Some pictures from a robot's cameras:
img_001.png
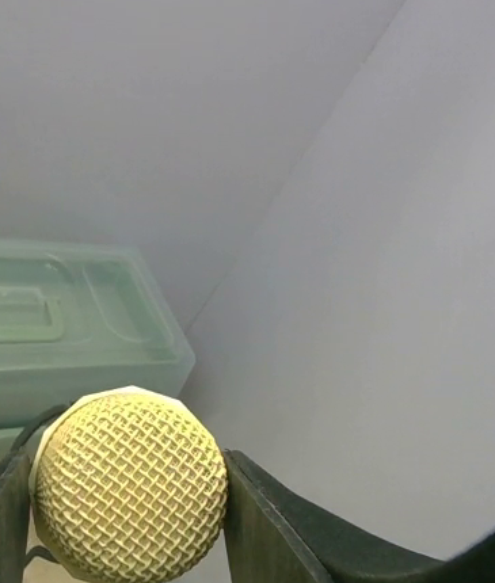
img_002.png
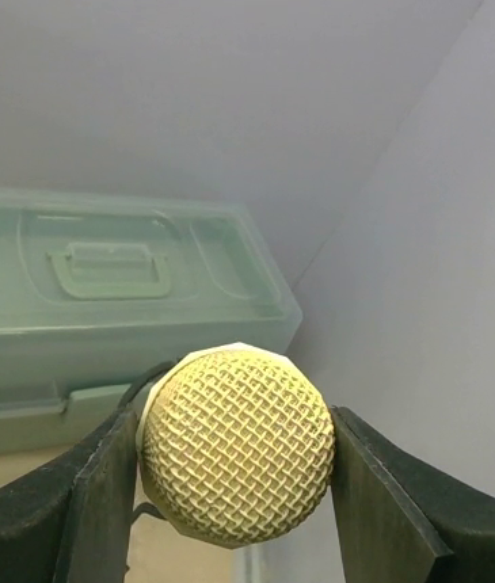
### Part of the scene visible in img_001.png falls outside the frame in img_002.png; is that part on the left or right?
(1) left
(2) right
2

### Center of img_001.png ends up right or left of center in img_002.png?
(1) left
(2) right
2

